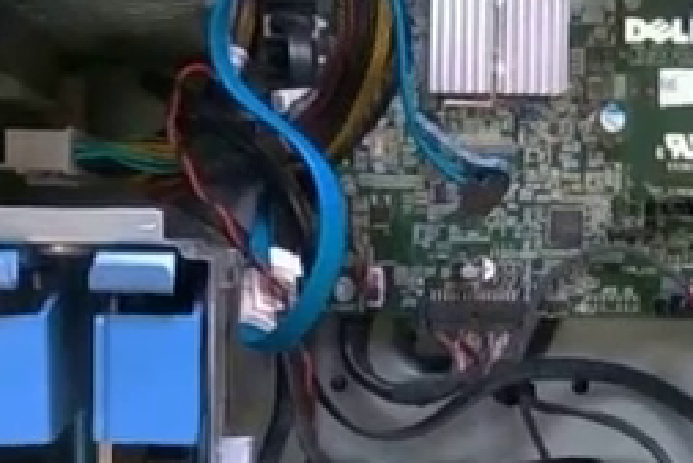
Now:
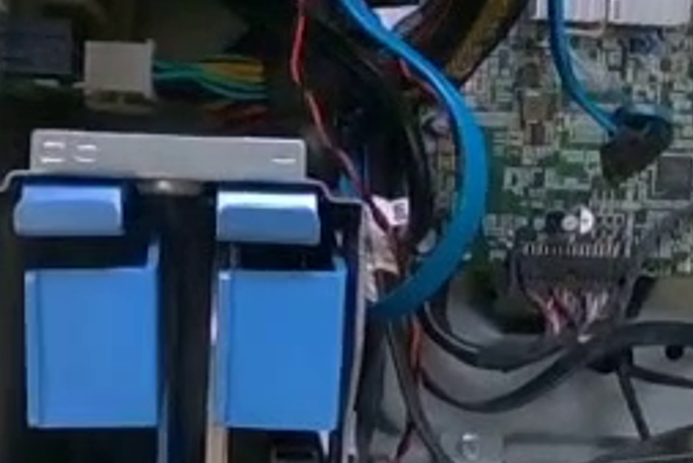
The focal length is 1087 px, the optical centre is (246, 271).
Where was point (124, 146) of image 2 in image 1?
[20, 218]
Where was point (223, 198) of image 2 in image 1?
[99, 257]
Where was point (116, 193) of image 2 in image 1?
[14, 255]
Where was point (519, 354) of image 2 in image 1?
[429, 390]
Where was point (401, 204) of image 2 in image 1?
[300, 258]
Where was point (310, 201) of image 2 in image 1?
[168, 258]
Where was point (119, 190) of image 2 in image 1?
[17, 253]
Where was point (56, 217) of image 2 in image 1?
out of view
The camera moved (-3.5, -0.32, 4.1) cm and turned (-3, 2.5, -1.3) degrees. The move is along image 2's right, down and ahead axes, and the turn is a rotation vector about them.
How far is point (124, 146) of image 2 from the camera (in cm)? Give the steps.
Same point in image 1: (20, 218)
Lens distortion: small
With the camera's turn undone = (20, 218) rotated by (3, -2.5, 1.3) degrees = (-29, 154)
Disparity in x = -29 - 124 = -153 px
Pixels from centre = -29 - 246 = -275 px
Depth = (focal length × move right - pixels from centre × move ahead) / disparity = (1087 × (-3.5) - (-275) × 4.1) / (-153) = (-3804.5 - (-1127.5)) / (-153) = -2677 / (-153) = 17.5 cm
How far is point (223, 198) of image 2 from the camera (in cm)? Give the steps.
Same point in image 1: (99, 257)
Lens distortion: small
With the camera's turn undone = (99, 257) rotated by (3, -2.5, 1.3) degrees = (51, 196)
Disparity in x = 51 - 223 = -172 px
Pixels from centre = 51 - 246 = -195 px
Depth = (focal length × move right - pixels from centre × move ahead) / disparity = (1087 × (-3.5) - (-195) × 4.1) / (-172) = (-3804.5 - (-799.5)) / (-172) = -3005 / (-172) = 17.5 cm
